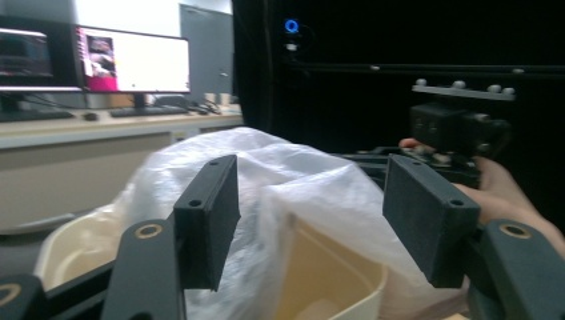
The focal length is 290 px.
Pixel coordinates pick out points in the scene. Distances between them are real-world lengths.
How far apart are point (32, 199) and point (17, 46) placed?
0.743m

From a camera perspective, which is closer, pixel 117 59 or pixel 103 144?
pixel 103 144

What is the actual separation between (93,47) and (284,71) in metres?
1.034

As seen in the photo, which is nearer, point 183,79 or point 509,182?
point 509,182

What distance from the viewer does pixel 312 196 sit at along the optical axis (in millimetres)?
184

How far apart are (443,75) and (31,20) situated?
184.7 cm

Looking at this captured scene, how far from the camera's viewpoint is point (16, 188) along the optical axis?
3.931 ft

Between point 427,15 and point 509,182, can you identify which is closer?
point 509,182

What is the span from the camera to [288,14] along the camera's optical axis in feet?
4.880

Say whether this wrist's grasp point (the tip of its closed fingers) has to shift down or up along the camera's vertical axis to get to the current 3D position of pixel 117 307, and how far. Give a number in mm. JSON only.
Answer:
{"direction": "down", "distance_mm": 17}

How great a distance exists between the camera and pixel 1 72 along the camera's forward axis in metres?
1.353

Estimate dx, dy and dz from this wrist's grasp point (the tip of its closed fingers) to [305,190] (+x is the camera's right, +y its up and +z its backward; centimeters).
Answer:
(0.5, -1.2, -7.4)

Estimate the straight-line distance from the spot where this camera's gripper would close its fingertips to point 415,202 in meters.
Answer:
0.040

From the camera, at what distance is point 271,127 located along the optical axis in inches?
63.08

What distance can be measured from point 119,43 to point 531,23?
1.834m

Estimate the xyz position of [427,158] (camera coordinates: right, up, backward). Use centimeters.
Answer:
(11.3, 0.2, -22.6)

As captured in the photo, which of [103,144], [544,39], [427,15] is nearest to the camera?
[544,39]

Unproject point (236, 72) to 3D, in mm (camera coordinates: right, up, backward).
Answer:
(-238, 443, -1468)

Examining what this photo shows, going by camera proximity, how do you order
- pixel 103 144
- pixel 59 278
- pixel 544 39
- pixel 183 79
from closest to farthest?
pixel 59 278 < pixel 544 39 < pixel 103 144 < pixel 183 79

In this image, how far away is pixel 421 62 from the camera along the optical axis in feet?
3.550

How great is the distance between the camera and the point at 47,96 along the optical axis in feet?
5.629

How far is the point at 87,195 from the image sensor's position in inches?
54.41

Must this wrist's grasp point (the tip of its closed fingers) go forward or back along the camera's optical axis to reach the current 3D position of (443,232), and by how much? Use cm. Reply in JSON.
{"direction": "back", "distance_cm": 3.9}

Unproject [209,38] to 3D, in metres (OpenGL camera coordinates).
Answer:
(-1.212, 2.013, -4.758)

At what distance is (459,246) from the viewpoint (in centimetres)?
7.5

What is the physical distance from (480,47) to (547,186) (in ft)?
1.613

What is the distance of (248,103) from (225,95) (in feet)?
2.644
